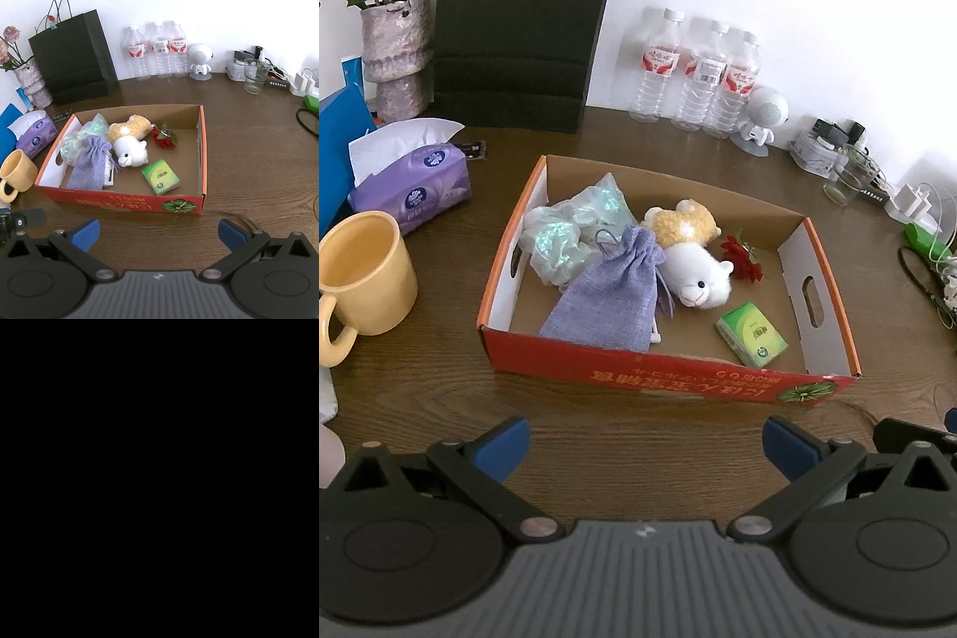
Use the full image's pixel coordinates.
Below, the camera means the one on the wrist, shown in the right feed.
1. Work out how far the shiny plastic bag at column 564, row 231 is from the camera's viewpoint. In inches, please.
The shiny plastic bag at column 564, row 231 sits about 13 inches away.
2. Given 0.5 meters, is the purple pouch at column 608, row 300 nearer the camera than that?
Yes
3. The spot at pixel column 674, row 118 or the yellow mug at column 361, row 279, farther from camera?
The more distant is the spot at pixel column 674, row 118.
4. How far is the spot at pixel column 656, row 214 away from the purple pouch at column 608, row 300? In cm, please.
Roughly 11 centimeters in a straight line.
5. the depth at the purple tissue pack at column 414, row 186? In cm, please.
Approximately 32 centimeters.
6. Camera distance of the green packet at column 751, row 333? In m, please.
0.36 meters.
